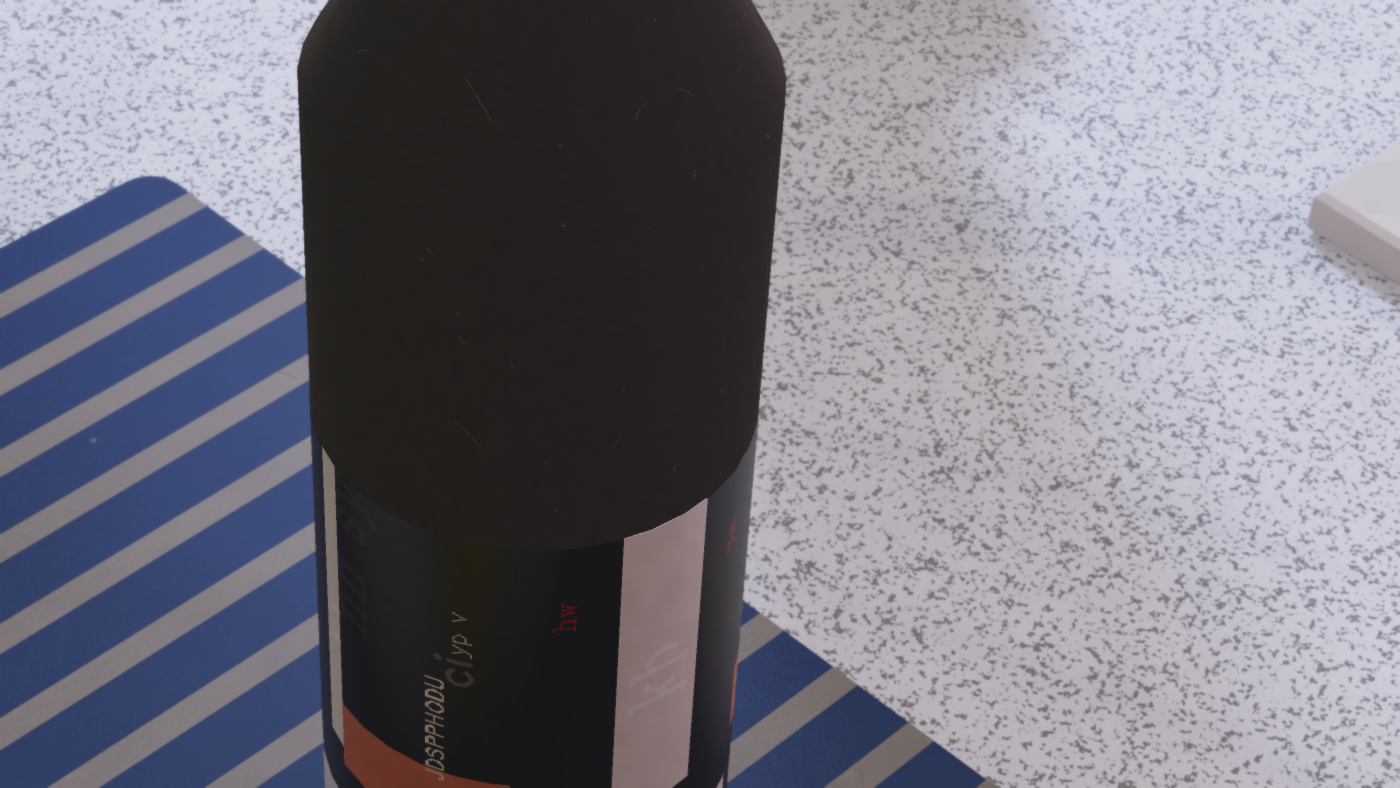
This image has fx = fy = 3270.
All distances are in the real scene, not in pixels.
d(pixel <1121, 76>, pixel <1183, 97>)	0.020 m
pixel <1183, 97> distance from viewpoint	0.982 m
distant one of pixel <630, 730>, pixel <1121, 76>	pixel <1121, 76>
pixel <476, 494> depth estimate	0.601 m
